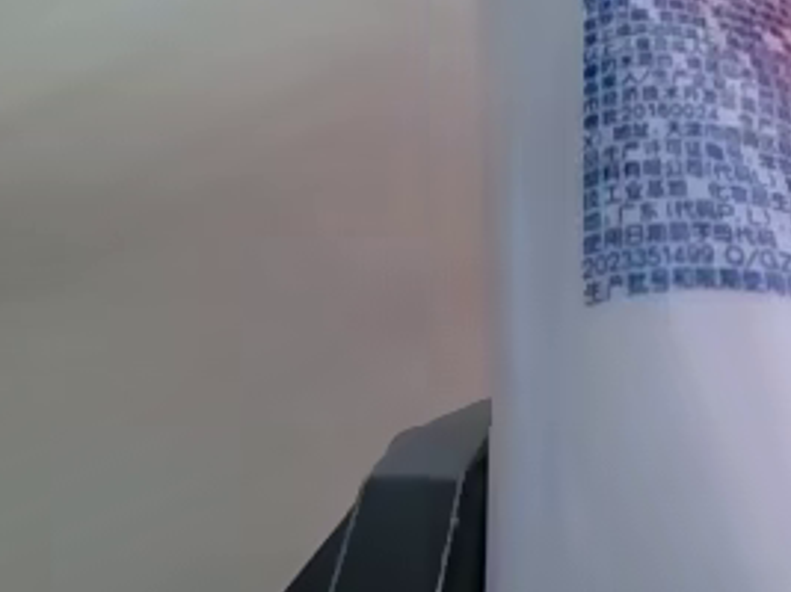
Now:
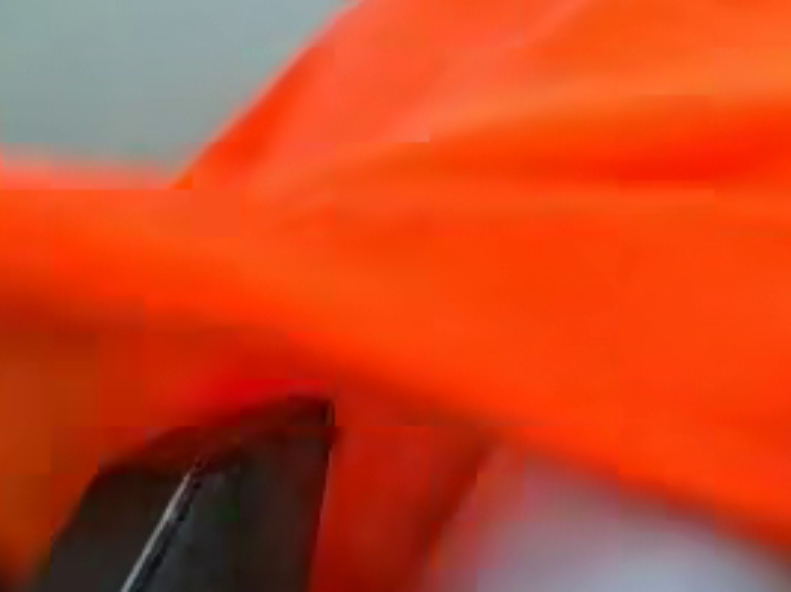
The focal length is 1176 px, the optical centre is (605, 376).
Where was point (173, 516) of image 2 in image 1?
on the gripper
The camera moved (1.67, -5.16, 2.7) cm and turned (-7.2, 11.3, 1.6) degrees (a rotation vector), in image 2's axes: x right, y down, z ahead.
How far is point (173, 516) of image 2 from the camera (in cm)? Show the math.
Match in image 1: it moves with the camera, so can't triangulate
Depth by eye ≈ 7.1 cm
